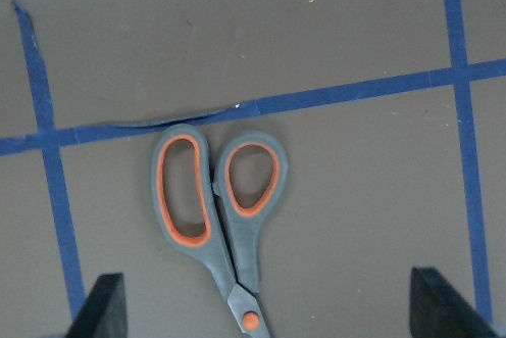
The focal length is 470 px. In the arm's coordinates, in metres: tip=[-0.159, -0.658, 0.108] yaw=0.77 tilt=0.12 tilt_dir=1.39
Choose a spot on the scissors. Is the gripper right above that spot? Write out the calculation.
Scissors: at (233, 231)
Where the gripper would land: (234, 206)
Gap right in the picture ≈ -0.001 m
Gap up in the picture ≈ -0.014 m
Picture right, in the arm's axes = (cos(yaw), sin(yaw)) = (cos(0.77), sin(0.77)) = (0.718, 0.696)
Picture up, in the arm's axes = (-sin(yaw), cos(yaw)) = (-0.696, 0.718)
Move = gap right × picture right + gap up × picture up = -0.001 × (0.718, 0.696) + (-0.014) × (-0.696, 0.718) = (0.009, -0.011) m
New position = tip + move = (-0.159, -0.658) + (0.009, -0.011) = (-0.150, -0.669) m
Distance to move = √(0.009² + (-0.011)²) = 0.014 m
Lined up (within 0.02 m)? 0.014 < 0.02, so yes
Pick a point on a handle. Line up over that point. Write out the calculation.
Handle: at (208, 248)
Where the gripper would land: (234, 206)
Gap right in the picture ≈ -0.015 m
Gap up in the picture ≈ -0.024 m
Picture right, in the arm's axes = (cos(yaw), sin(yaw)) = (cos(0.77), sin(0.77)) = (0.718, 0.696)
Picture up, in the arm's axes = (-sin(yaw), cos(yaw)) = (-0.696, 0.718)
Move = gap right × picture right + gap up × picture up = -0.015 × (0.718, 0.696) + (-0.024) × (-0.696, 0.718) = (0.006, -0.028) m
New position = tip + move = (-0.159, -0.658) + (0.006, -0.028) = (-0.153, -0.686) m
Distance to move = √(0.006² + (-0.028)²) = 0.029 m
Already lined up (within 0.02 m)? 0.029 ≥ 0.02, so no
